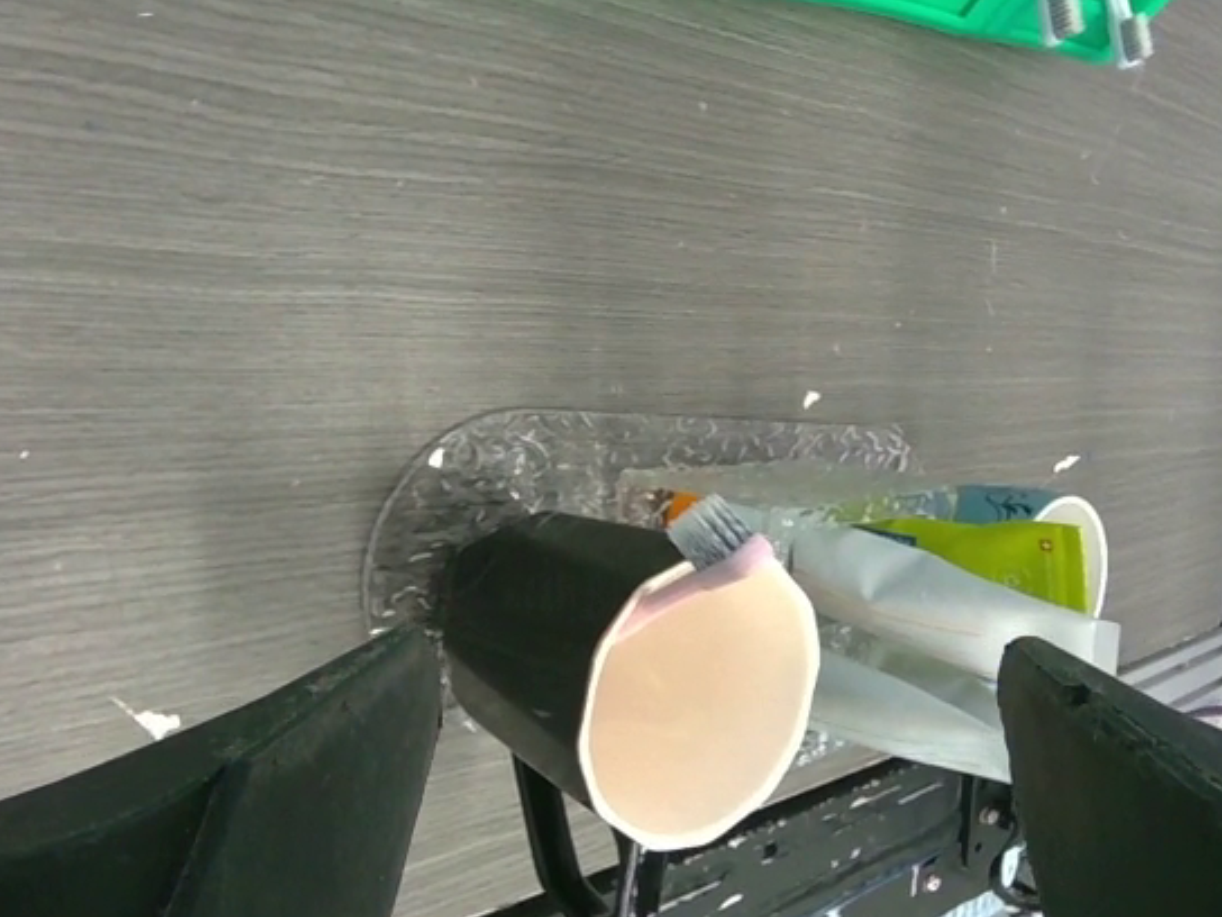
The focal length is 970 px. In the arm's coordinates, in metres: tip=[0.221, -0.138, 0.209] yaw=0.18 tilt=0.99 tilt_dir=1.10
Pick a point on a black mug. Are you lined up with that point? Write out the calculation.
Black mug: at (679, 700)
Where the gripper would land, going straight down: (280, 514)
Error right in the image ≈ 0.067 m
Error up in the image ≈ -0.046 m
Image right, in the arm's axes = (cos(yaw), sin(yaw)) = (cos(0.18), sin(0.18)) = (0.984, 0.179)
Image up, in the arm's axes = (-sin(yaw), cos(yaw)) = (-0.179, 0.984)
Move = error right × image right + error up × image up = 0.067 × (0.984, 0.179) + (-0.046) × (-0.179, 0.984) = (0.074, -0.033) m
Target = tip + move = (0.221, -0.138) + (0.074, -0.033) = (0.295, -0.171) m
Length of the move = √(0.074² + (-0.033)²) = 0.081 m
Lined up (within 0.02 m)? 0.081 ≥ 0.02, so no
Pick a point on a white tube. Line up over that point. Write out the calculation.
White tube: at (933, 601)
Where the gripper would land, going straight down: (280, 514)
Error right in the image ≈ 0.155 m
Error up in the image ≈ -0.028 m
Image right, in the arm's axes = (cos(yaw), sin(yaw)) = (cos(0.18), sin(0.18)) = (0.984, 0.179)
Image up, in the arm's axes = (-sin(yaw), cos(yaw)) = (-0.179, 0.984)
Move = error right × image right + error up × image up = 0.155 × (0.984, 0.179) + (-0.028) × (-0.179, 0.984) = (0.158, 0.000) m
Target = tip + move = (0.221, -0.138) + (0.158, 0.000) = (0.379, -0.138) m
Length of the move = √(0.158² + 0.000²) = 0.158 m
Lined up to begin with (within 0.02 m)? 0.158 ≥ 0.02, so no
